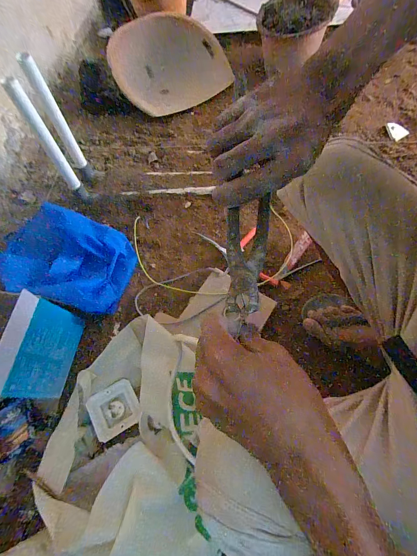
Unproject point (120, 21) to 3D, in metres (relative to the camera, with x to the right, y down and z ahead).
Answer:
(-0.391, -1.136, 1.207)

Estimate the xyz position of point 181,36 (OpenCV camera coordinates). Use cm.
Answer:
(-10.4, -92.4, 104.7)

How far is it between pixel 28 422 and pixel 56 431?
0.181ft

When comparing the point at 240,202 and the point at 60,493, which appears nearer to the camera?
the point at 60,493

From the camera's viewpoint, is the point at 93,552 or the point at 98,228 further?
the point at 98,228

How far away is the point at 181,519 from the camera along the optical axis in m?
0.409

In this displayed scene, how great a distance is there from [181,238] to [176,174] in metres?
0.230

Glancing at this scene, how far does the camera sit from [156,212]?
797 millimetres

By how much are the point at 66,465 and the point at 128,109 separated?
1103mm

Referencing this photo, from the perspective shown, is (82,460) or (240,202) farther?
(240,202)

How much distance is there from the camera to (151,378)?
514 mm

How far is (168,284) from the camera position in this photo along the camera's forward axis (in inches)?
26.81

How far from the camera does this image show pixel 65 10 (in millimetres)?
1106

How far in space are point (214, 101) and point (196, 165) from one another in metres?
0.330

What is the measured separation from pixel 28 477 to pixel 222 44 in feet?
5.134

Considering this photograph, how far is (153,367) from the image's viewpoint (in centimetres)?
51.9

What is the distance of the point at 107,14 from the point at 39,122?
97.5 centimetres

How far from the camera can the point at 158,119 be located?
1.007 metres

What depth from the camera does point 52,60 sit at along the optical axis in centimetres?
96.8

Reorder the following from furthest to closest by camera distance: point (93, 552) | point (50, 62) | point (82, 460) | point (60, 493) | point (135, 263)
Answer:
point (50, 62) > point (135, 263) > point (82, 460) > point (60, 493) > point (93, 552)

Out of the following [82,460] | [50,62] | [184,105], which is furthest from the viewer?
[184,105]

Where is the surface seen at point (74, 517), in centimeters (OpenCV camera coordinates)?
(-19.9, 35.6, 40.6)

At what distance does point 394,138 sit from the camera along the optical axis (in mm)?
956
